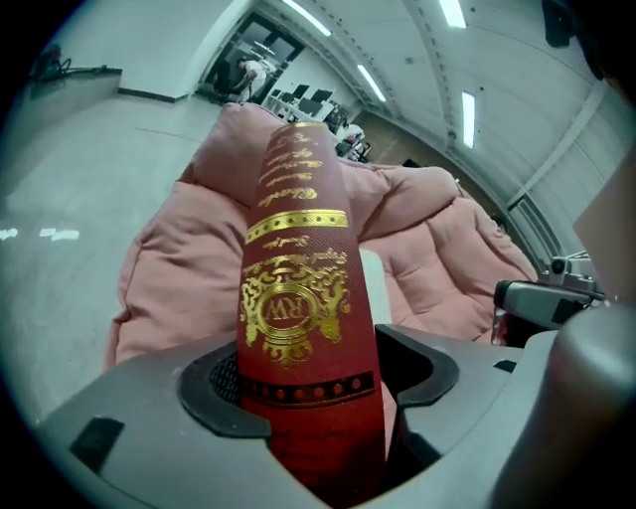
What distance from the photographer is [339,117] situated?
1736mm

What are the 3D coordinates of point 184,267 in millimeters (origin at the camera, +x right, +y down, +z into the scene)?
(-161, 17, 140)

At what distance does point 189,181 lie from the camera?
0.184 meters

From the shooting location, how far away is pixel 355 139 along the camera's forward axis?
8.272 ft

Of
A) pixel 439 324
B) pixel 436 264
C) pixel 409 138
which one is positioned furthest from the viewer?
pixel 409 138

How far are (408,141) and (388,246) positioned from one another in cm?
479.8

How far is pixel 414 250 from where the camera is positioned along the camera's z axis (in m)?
0.353

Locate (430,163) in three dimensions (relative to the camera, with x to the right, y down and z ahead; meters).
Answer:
(2.780, -2.310, 3.009)

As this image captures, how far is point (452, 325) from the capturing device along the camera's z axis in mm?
243

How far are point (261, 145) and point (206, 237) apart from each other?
0.156 metres

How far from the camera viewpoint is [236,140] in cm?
17.7

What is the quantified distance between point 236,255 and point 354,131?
11.053ft

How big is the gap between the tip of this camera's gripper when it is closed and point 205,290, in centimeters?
14.6

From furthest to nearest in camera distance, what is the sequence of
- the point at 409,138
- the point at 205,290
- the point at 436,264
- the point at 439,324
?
the point at 409,138, the point at 436,264, the point at 439,324, the point at 205,290

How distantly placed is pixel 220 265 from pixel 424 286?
0.406 metres

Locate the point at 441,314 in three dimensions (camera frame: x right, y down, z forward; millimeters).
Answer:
(263, 134, 266)

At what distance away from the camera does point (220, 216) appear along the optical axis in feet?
0.635

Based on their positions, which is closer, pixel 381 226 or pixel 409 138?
pixel 381 226

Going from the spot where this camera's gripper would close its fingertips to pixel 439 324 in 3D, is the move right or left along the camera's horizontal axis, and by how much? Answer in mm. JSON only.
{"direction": "right", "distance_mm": 244}

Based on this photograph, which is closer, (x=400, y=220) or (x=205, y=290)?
(x=205, y=290)

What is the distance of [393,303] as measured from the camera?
0.318 m

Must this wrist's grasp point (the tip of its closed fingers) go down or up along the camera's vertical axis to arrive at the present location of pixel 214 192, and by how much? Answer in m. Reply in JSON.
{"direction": "up", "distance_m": 0.151}

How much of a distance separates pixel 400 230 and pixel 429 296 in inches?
7.46

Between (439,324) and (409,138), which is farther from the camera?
(409,138)

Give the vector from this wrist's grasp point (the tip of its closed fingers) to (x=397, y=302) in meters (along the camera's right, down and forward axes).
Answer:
(0.169, 0.061, 0.211)

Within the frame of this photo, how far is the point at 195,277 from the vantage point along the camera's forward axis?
0.472 ft

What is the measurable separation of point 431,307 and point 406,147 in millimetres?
4796
